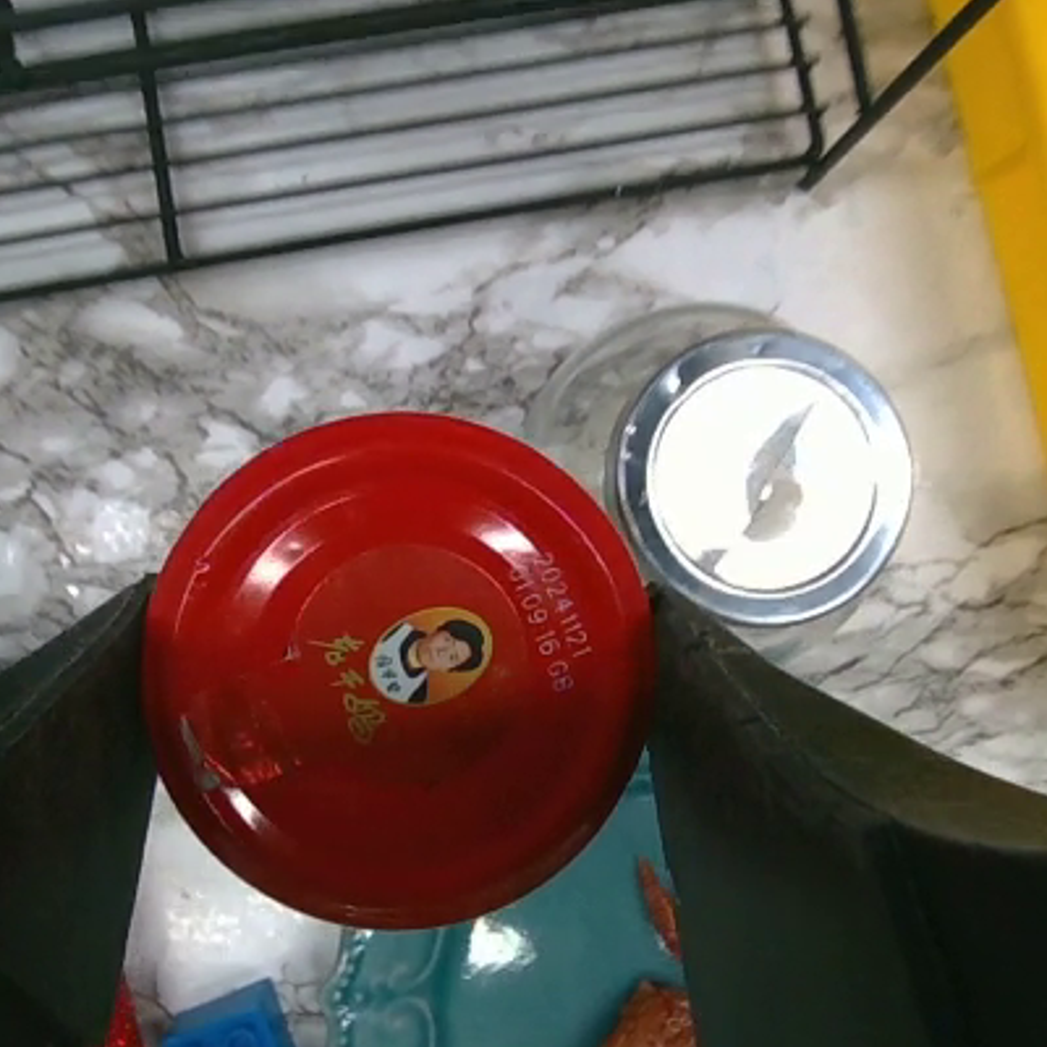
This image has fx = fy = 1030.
Prompt: If a curtain were drawn across the photo starting from the left edge, would the silver lid be hidden before the centre is?
A. no
B. yes
Response: A

Prompt: A point further along the ray from the silver lid past the red-lidded jar lies on which side of the red-lidded jar, right or left?
A. left
B. right
Response: A

